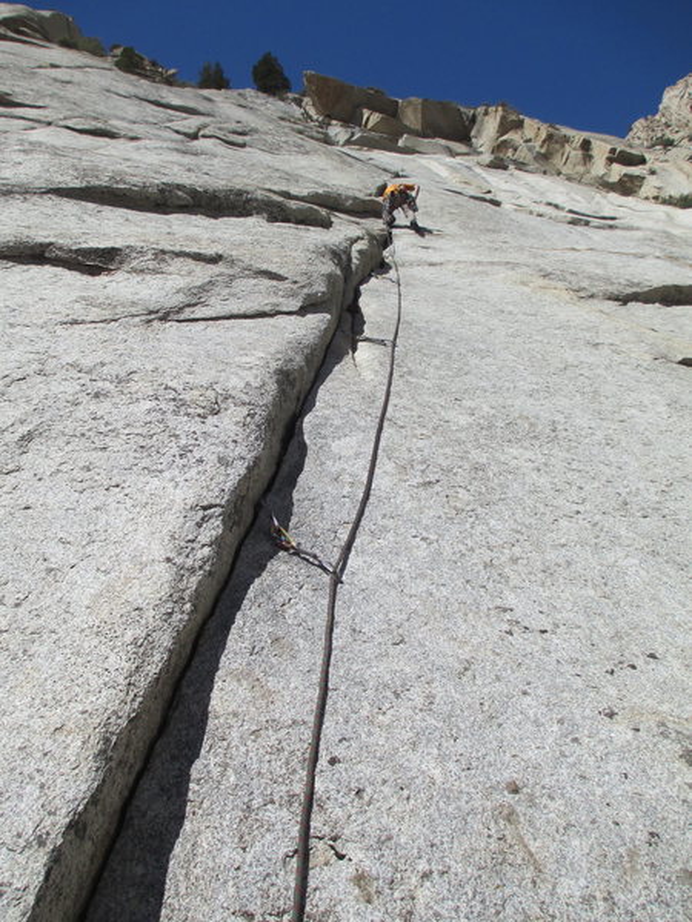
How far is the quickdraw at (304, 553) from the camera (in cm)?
247.1
